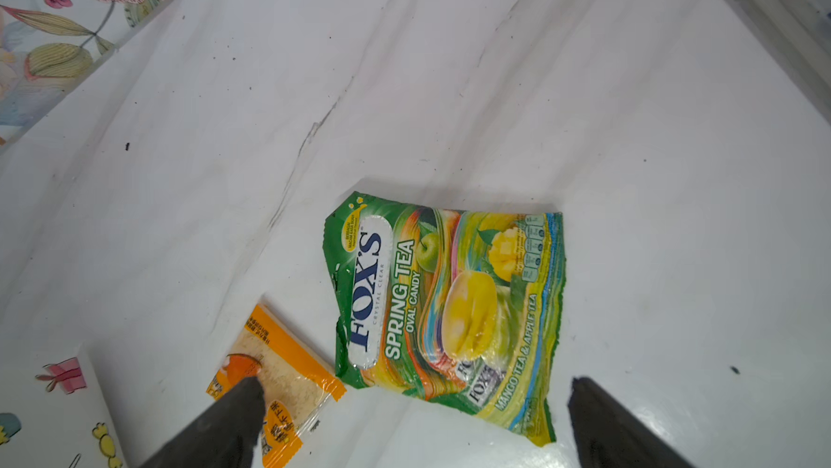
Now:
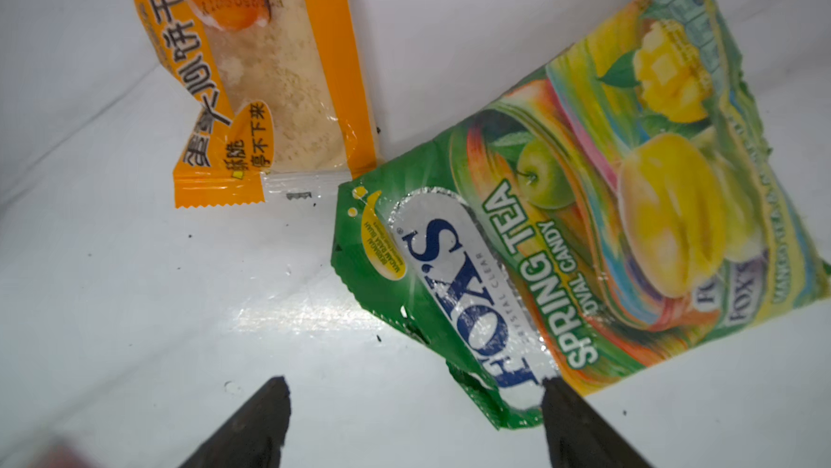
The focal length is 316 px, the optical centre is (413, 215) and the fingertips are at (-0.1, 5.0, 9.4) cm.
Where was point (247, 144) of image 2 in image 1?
[278, 423]
